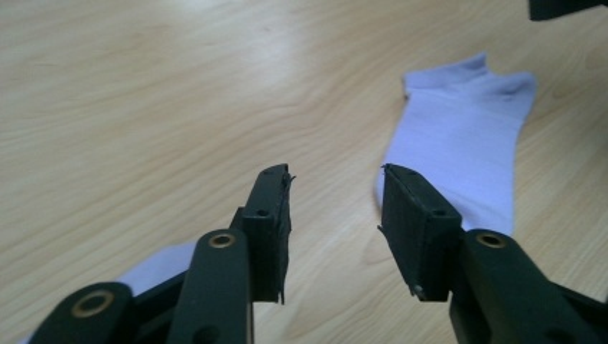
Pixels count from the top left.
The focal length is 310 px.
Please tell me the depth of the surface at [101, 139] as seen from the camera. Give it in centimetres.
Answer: 21.3 centimetres
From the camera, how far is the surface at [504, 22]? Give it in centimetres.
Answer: 30.1 centimetres
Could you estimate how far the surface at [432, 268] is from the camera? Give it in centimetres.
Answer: 7.6 centimetres
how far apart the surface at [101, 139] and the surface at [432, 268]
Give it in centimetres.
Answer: 22.4 centimetres
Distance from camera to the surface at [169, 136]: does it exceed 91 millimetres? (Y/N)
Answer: Y
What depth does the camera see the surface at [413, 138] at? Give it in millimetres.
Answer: 216 millimetres
